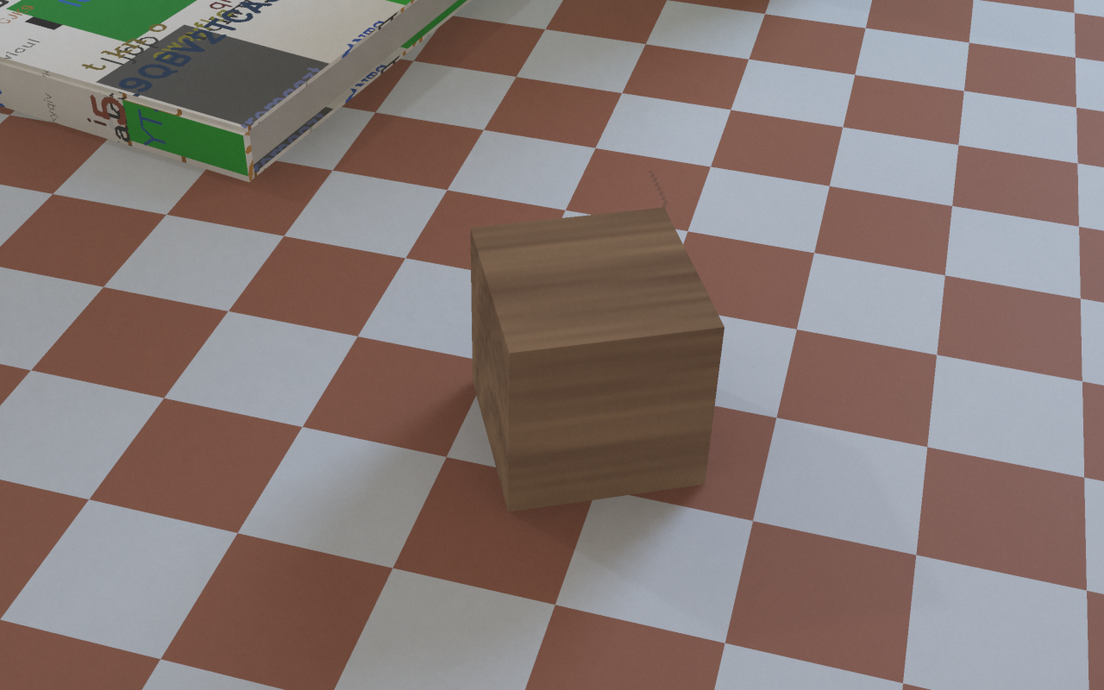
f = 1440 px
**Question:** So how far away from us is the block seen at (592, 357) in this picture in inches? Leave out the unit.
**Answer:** 8.0

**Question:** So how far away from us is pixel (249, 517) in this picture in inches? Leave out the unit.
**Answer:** 8.5

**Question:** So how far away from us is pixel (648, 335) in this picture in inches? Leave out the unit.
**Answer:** 8.0

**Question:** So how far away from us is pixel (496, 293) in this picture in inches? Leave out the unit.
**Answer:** 8.3

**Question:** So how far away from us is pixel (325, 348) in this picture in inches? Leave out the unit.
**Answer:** 9.8

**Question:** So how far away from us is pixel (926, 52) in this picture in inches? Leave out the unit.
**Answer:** 13.3

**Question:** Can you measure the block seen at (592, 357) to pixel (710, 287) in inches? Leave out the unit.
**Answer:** 2.6

